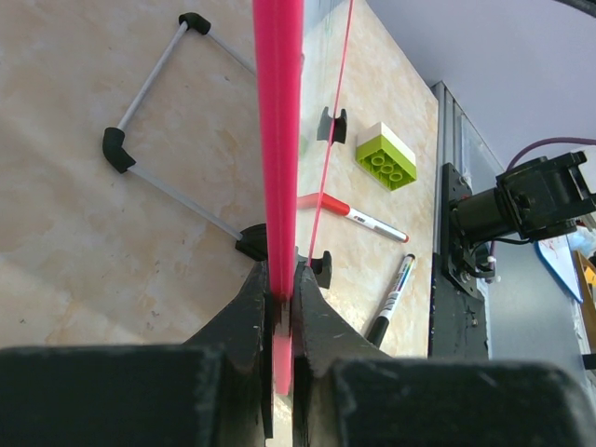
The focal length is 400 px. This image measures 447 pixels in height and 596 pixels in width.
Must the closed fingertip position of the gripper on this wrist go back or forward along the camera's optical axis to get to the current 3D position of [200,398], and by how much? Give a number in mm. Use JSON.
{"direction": "back", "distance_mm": 113}

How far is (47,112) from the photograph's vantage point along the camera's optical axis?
0.207m

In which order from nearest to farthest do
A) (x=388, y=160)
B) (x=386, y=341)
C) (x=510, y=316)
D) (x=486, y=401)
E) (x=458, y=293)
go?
1. (x=486, y=401)
2. (x=386, y=341)
3. (x=388, y=160)
4. (x=458, y=293)
5. (x=510, y=316)

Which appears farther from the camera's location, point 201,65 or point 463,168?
point 463,168

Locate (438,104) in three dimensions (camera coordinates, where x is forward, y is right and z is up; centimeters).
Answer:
(68.2, 23.4, 19.9)

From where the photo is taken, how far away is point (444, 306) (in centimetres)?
44.9

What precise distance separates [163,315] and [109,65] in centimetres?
15.7

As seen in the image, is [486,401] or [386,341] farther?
[386,341]

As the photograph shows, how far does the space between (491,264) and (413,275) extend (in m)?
0.177

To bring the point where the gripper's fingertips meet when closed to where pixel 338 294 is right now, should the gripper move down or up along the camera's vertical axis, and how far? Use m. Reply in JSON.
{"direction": "down", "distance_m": 0.039}

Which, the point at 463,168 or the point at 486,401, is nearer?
the point at 486,401

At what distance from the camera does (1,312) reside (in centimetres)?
16.5

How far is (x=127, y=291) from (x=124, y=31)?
0.572 ft

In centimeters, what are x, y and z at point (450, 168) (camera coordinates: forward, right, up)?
(58.8, 21.9, 8.0)

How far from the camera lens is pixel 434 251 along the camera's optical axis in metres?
0.482

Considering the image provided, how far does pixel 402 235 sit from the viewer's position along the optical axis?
0.426m

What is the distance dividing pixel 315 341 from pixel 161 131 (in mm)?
213

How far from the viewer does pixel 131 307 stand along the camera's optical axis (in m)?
0.206

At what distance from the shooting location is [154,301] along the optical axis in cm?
21.6

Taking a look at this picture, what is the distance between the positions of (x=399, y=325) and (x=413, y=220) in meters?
0.144

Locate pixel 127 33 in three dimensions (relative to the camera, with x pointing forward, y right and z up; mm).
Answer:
(262, -114, 127)

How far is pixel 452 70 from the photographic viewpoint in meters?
0.708

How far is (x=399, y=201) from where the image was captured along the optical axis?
46.3cm

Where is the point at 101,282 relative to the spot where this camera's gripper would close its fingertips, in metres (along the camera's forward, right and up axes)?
(0.050, -0.093, -0.011)

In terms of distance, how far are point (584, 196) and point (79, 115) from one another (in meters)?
0.471

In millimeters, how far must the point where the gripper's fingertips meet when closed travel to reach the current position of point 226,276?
116

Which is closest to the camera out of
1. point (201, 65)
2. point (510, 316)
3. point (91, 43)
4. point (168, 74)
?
point (91, 43)
